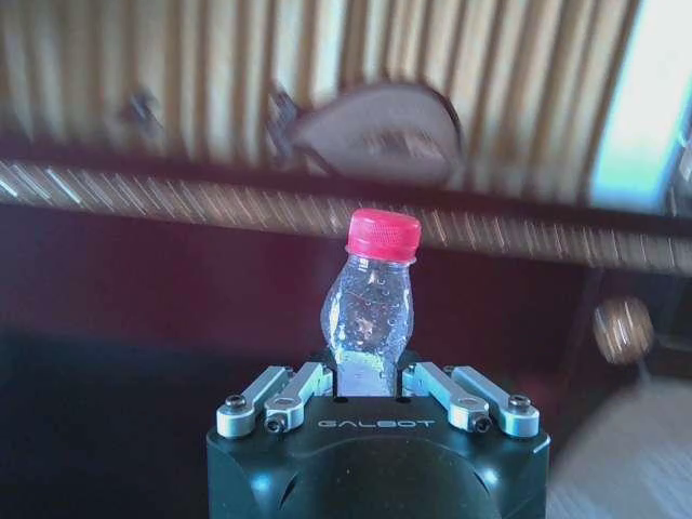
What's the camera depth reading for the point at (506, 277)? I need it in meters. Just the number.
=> 0.45
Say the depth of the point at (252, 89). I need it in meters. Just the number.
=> 1.84
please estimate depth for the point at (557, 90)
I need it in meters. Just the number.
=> 1.80
